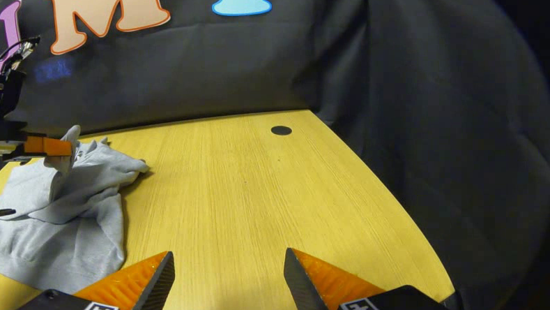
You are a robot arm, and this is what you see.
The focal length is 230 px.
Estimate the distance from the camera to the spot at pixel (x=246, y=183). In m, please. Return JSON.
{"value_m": 0.392}
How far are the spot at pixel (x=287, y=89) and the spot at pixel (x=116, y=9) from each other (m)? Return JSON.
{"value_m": 0.562}
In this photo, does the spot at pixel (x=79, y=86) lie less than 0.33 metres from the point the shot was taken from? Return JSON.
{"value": false}
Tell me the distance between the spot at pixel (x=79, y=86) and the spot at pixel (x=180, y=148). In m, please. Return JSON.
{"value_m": 0.403}
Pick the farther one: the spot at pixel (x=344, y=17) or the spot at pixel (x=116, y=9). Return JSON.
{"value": "spot at pixel (x=344, y=17)"}
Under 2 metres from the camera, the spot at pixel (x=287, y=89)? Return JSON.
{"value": true}
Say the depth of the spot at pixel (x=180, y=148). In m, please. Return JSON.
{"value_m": 0.489}
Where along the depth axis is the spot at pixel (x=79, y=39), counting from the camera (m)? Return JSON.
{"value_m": 0.351}
